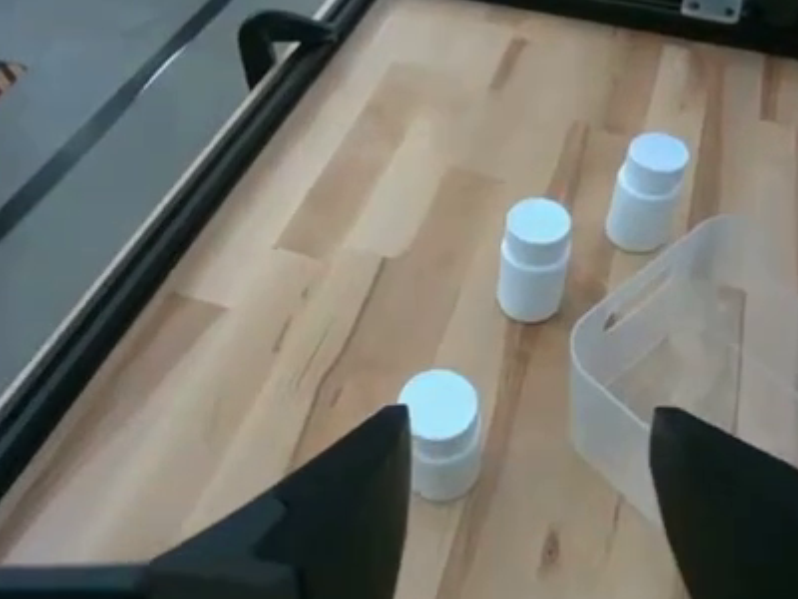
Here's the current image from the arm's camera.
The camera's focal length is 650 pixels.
Width-wise, the bottle at [537, 222] comes in at 0.038 m.
